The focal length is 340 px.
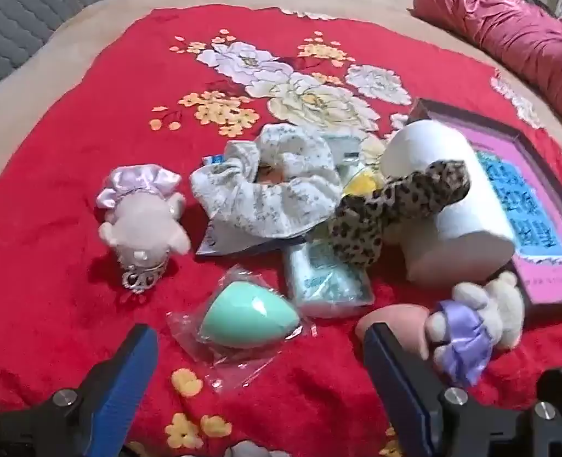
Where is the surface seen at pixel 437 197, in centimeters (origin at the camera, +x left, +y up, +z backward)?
(-9.4, 1.9, -18.7)

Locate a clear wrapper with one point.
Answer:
(247, 322)

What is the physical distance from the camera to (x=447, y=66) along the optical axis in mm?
626

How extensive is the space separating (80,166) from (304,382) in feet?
0.890

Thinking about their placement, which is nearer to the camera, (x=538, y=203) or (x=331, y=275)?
(x=331, y=275)

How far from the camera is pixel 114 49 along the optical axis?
1.517 ft

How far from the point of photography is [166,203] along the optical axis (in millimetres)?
237

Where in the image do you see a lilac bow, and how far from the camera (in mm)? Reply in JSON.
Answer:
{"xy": [142, 179], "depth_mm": 240}

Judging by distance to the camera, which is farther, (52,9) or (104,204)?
(52,9)

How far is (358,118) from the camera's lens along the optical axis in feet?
1.350

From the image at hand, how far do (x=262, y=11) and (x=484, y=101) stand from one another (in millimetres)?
508

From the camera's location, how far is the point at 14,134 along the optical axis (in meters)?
0.312

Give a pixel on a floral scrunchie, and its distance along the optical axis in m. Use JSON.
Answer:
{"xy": [266, 191], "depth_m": 0.224}

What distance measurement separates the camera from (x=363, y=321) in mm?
215

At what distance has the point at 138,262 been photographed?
199 mm

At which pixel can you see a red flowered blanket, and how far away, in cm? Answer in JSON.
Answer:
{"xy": [36, 273], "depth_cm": 20.2}

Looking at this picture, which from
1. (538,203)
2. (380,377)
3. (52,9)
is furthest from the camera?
(52,9)

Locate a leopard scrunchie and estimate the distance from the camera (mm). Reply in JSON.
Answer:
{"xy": [392, 207], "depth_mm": 204}

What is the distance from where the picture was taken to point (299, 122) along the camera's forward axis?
0.378 m

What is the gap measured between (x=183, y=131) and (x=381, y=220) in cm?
22.9

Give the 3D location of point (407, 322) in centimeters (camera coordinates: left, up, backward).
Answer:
(-8.2, -6.0, -20.2)

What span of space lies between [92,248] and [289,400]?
0.583 feet
